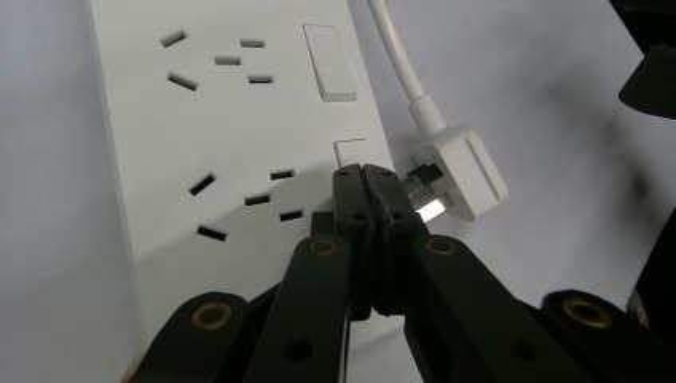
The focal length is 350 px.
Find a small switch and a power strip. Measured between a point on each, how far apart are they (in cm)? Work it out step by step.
Small switch: pixel (337, 83), depth ≈ 11.7 cm
Power strip: pixel (239, 102), depth ≈ 10.3 cm
Gap across the image ≈ 3.1 cm
Depth gap = 11.7 - 10.3 = 1.4 cm
Straight-line distance = √(gap across the image² + depth gap²) = √(3.1² + 1.4²) = 3.4 cm
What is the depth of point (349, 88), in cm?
11.9
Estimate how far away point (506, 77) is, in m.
0.213
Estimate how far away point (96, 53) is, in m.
0.092
